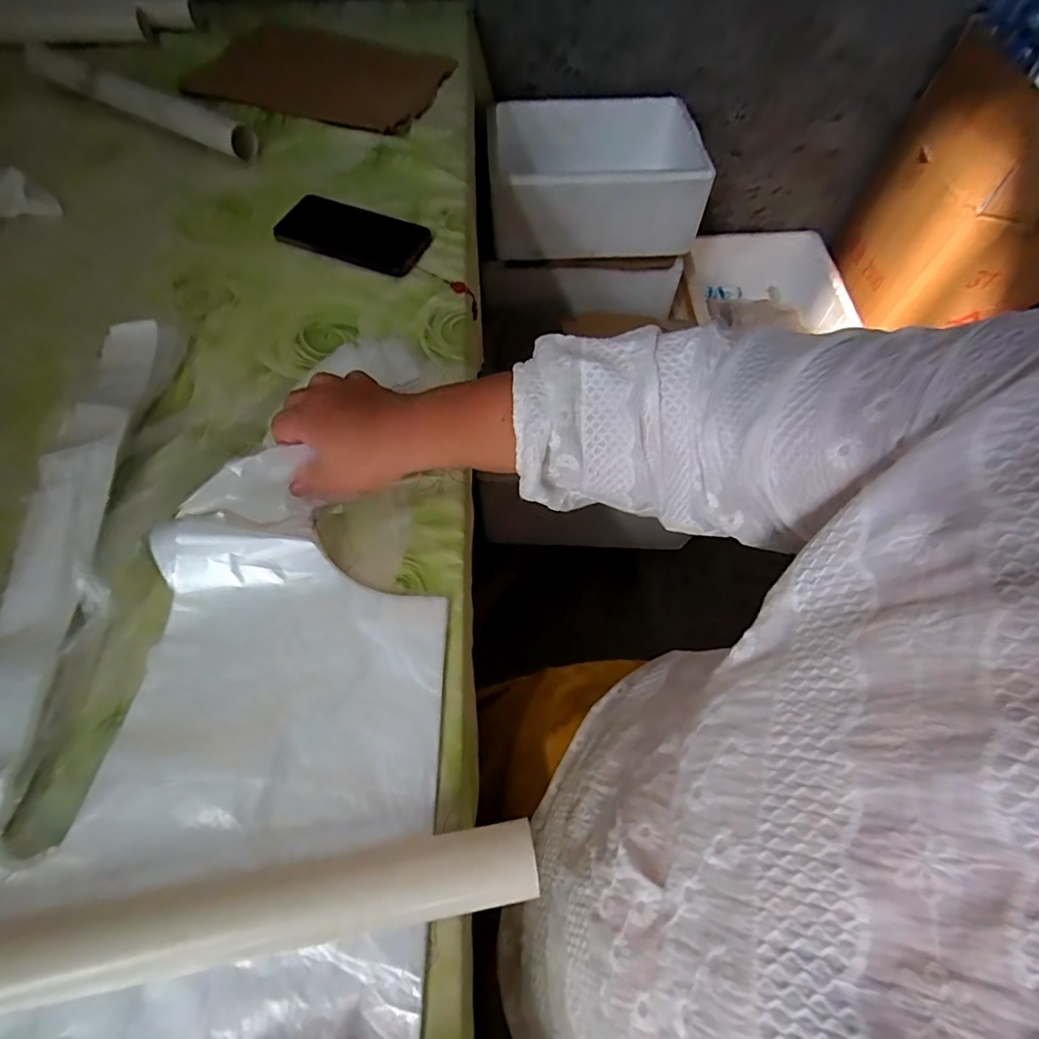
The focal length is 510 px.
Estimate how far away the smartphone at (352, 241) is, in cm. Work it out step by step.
Edge pixels: (283, 216), (422, 256)
Physical span across the line of sight ≈ 16.1 cm
Span in pixels = √((422 − 283)² + (256 − 216)²) = 145 px
Depth = focal length × physical span / span in pixels = 510 × 16.1 / 145 = 56.6 cm
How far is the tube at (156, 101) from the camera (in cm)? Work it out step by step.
Edge pixels: (24, 51), (258, 148)
Physical span across the line of sight ≈ 31.8 cm
Span in pixels = √((258 − 24)² + (148 − 51)²) = 253 px
Depth = focal length × physical span / span in pixels = 510 × 31.8 / 253 = 64.1 cm
